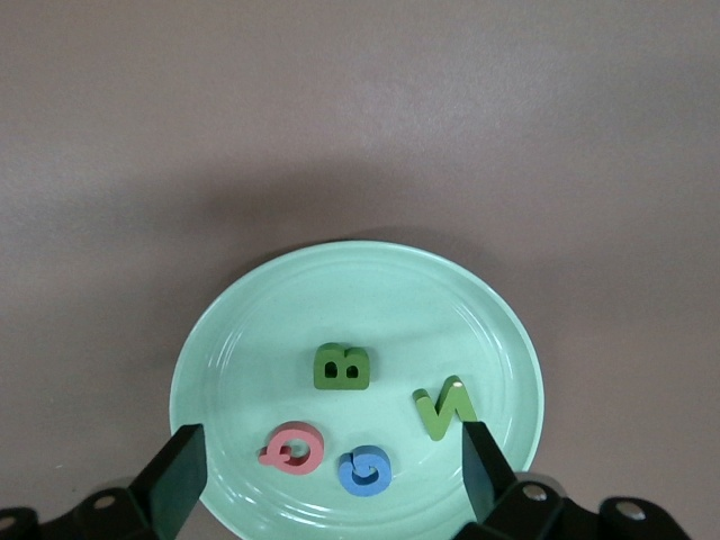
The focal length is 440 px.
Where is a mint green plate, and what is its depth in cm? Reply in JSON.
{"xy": [429, 323], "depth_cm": 24.0}
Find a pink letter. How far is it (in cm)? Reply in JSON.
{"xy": [276, 455], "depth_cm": 25.1}
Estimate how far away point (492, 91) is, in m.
0.215
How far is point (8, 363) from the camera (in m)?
0.245
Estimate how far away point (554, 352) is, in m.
0.251
